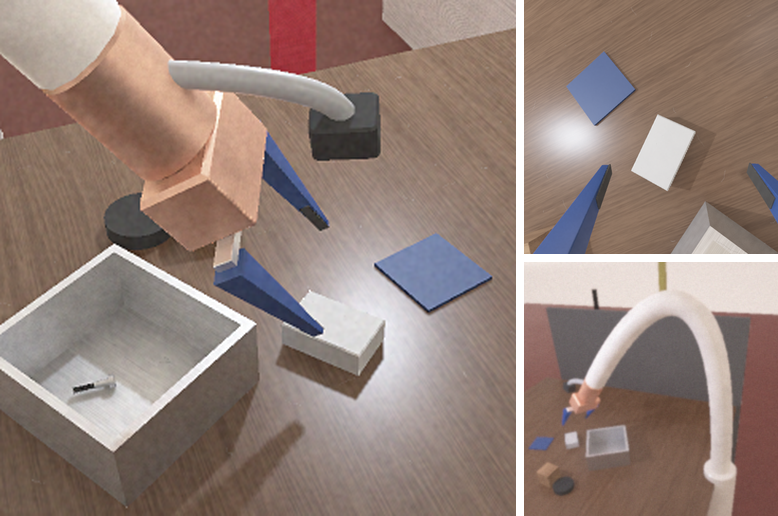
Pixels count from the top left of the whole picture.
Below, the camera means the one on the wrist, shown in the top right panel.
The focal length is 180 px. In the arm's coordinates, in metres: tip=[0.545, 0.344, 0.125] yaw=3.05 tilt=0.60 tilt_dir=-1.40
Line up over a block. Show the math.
Block: pixel (663, 152)
Going straight down, the gripper lands at: (685, 158)
Offset right in the picture ≈ -0.019 m
Offset up in the picture ≈ 0.007 m
Picture right, in the arm's axes = (cos(yaw), sin(yaw)) = (cos(3.05), sin(3.05)) = (-0.996, 0.091)
Picture up, in the arm's axes = (-sin(yaw), cos(yaw)) = (-0.091, -0.996)
Move = offset right × picture right + offset up × picture up = -0.019 × (-0.996, 0.091) + 0.007 × (-0.091, -0.996) = (0.018, -0.009) m
Target = tip + move = (0.545, 0.344) + (0.018, -0.009) = (0.563, 0.335) m
Length of the move = √(0.018² + (-0.009)²) = 0.02012 m
Already lined up (within 0.02 m)? 0.02012 ≥ 0.02, so no
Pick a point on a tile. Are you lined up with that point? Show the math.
Tile: pixel (600, 88)
Going straight down, the gripper lands at: (685, 158)
Offset right in the picture ≈ -0.095 m
Offset up in the picture ≈ 0.081 m
Picture right, in the arm's axes = (cos(yaw), sin(yaw)) = (cos(3.05), sin(3.05)) = (-0.996, 0.091)
Picture up, in the arm's axes = (-sin(yaw), cos(yaw)) = (-0.091, -0.996)
Move = offset right × picture right + offset up × picture up = -0.095 × (-0.996, 0.091) + 0.081 × (-0.091, -0.996) = (0.087, -0.089) m
Target = tip + move = (0.545, 0.344) + (0.087, -0.089) = (0.632, 0.255) m
Length of the move = √(0.087² + (-0.089)²) = 0.124 m
Lined up (within 0.02 m)? 0.124 ≥ 0.02, so no
